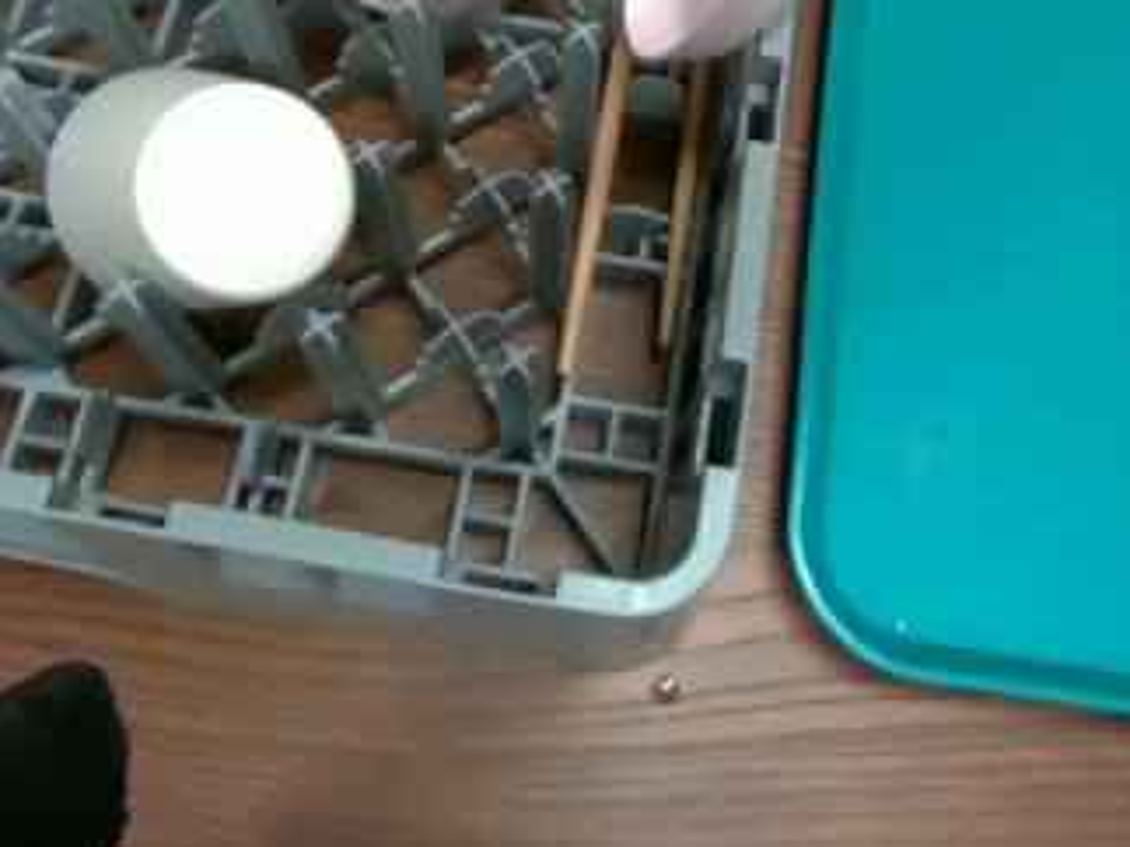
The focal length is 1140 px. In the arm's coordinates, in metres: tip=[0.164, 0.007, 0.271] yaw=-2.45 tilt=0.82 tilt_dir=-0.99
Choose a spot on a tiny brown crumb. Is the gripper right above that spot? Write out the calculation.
Tiny brown crumb: pixel (666, 691)
Where the gripper would land: (557, 747)
Error right in the image ≈ 0.035 m
Error up in the image ≈ 0.017 m
Image right, in the arm's axes = (cos(yaw), sin(yaw)) = (cos(-2.45), sin(-2.45)) = (-0.770, -0.638)
Image up, in the arm's axes = (-sin(yaw), cos(yaw)) = (0.638, -0.770)
Move = error right × image right + error up × image up = 0.035 × (-0.770, -0.638) + 0.017 × (0.638, -0.770) = (-0.016, -0.035) m
Goal = tip + move = (0.164, 0.007) + (-0.016, -0.035) = (0.148, -0.028) m
Distance to move = √((-0.016)² + (-0.035)²) = 0.038 m
Lined up (within 0.02 m)? 0.038 ≥ 0.02, so no
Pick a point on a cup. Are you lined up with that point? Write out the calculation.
Cup: pixel (204, 190)
Where the gripper would land: (557, 747)
Error right in the image ≈ -0.098 m
Error up in the image ≈ 0.132 m
Image right, in the arm's axes = (cos(yaw), sin(yaw)) = (cos(-2.45), sin(-2.45)) = (-0.770, -0.638)
Image up, in the arm's axes = (-sin(yaw), cos(yaw)) = (0.638, -0.770)
Move = error right × image right + error up × image up = -0.098 × (-0.770, -0.638) + 0.132 × (0.638, -0.770) = (0.160, -0.039) m
Goal = tip + move = (0.164, 0.007) + (0.160, -0.039) = (0.324, -0.032) m
Distance to move = √(0.160² + (-0.039)²) = 0.165 m
Lined up (within 0.02 m)? 0.165 ≥ 0.02, so no
